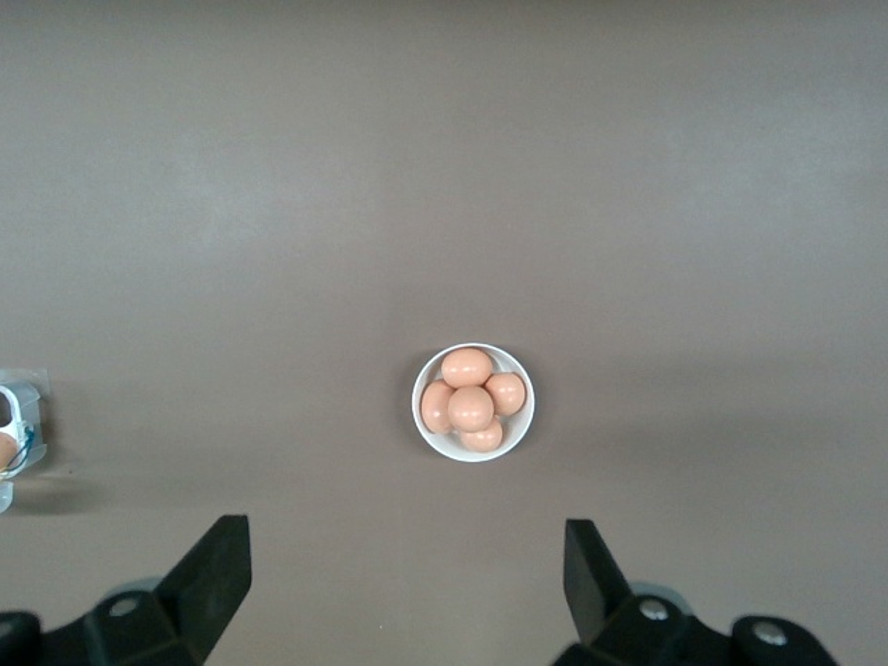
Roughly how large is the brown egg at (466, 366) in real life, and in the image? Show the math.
Real size ≈ 4.9 cm
Opposite edges: (441, 370), (491, 364)
Size in pixels = √((491 − 441)² + (370 − 364)²) = 50 px
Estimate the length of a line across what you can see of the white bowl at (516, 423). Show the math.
Real size ≈ 11.9 cm
Opposite edges: (412, 402), (533, 402)
Size in pixels = 533 − 412 = 121 px
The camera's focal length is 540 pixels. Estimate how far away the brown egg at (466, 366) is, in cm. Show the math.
Distance = focal length × real size ÷ size in pixels = 540 × 4.9 ÷ 50 = 52.9 cm
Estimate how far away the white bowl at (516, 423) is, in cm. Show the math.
Distance = focal length × real size ÷ size in pixels = 540 × 11.9 ÷ 121 = 53.1 cm
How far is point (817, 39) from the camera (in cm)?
51.2
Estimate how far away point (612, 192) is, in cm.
53.6
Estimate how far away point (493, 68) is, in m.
0.521
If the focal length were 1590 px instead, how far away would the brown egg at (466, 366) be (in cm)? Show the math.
Distance = focal length × real size ÷ size in pixels = 1590 × 4.9 ÷ 50 = 155.8 cm
